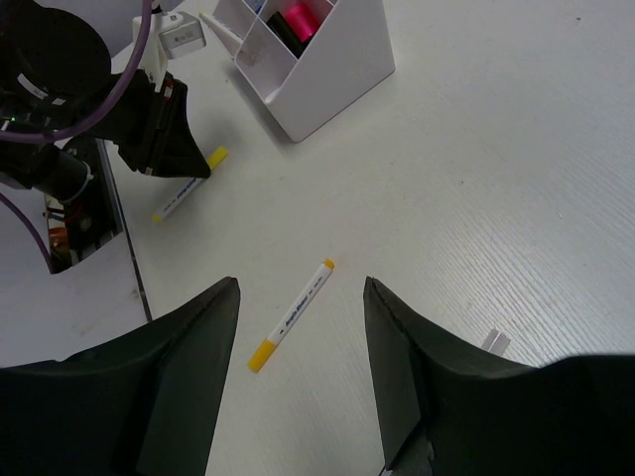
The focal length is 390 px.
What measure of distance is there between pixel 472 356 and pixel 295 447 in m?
0.286

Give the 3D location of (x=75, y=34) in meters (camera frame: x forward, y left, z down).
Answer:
(0.270, 0.170, -0.147)

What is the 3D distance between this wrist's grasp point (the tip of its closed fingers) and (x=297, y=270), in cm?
23.2

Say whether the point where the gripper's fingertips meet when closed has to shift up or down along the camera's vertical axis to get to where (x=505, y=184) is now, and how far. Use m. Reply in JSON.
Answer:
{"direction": "up", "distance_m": 0.068}

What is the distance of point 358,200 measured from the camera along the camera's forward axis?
38.5 centimetres

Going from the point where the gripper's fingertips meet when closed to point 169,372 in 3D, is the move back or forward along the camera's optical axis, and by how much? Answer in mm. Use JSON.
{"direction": "back", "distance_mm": 69}

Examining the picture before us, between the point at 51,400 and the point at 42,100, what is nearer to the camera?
the point at 51,400

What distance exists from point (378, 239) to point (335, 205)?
0.060m

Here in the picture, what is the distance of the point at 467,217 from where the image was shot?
339mm

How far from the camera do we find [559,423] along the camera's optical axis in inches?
1.45

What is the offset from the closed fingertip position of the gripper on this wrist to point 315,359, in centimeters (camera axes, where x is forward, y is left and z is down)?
(19.1, -0.4, 8.5)

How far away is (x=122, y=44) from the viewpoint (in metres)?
0.708

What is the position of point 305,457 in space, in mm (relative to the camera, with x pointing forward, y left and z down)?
(313, 10, 173)

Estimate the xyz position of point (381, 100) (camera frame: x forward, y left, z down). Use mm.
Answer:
(422, -69, -156)

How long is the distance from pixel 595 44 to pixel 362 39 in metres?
0.215

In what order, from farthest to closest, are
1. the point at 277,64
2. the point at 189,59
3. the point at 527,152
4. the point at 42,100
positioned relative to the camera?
the point at 189,59, the point at 277,64, the point at 527,152, the point at 42,100

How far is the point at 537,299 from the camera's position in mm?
295

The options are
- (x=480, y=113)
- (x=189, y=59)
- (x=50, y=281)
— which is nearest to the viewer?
(x=480, y=113)

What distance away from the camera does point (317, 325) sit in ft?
1.152

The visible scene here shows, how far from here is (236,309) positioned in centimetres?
14.7

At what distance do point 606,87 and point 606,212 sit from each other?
122mm

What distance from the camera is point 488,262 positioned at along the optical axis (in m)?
0.318

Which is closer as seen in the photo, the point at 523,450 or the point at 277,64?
the point at 523,450

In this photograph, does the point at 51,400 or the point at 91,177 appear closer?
the point at 51,400

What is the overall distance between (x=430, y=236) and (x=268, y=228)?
166 mm

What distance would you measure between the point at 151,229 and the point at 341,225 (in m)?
0.247

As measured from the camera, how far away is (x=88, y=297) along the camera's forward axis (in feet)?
1.538
